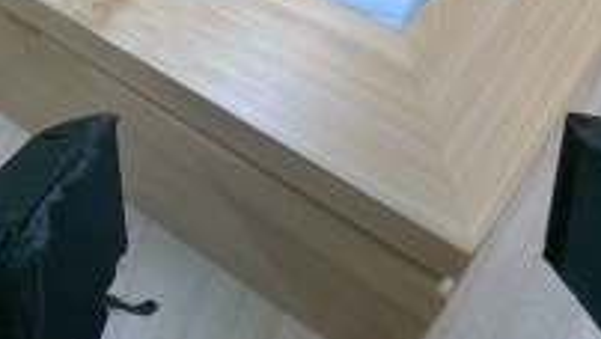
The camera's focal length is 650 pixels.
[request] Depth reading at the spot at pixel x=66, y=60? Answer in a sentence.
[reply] Looking through the camera, the spot at pixel x=66, y=60 is about 0.115 m away.
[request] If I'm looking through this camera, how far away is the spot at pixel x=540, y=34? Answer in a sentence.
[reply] The range from the camera to the spot at pixel x=540, y=34 is 0.096 m.
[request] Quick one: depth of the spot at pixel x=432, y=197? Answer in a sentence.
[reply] From the viewpoint of this photo, the spot at pixel x=432, y=197 is 0.084 m away.
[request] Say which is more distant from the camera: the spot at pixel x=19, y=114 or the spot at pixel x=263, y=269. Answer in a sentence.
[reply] From the camera's viewpoint, the farther of the spot at pixel x=19, y=114 and the spot at pixel x=263, y=269 is the spot at pixel x=19, y=114.
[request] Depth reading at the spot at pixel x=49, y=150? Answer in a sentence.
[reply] Looking through the camera, the spot at pixel x=49, y=150 is about 0.090 m away.
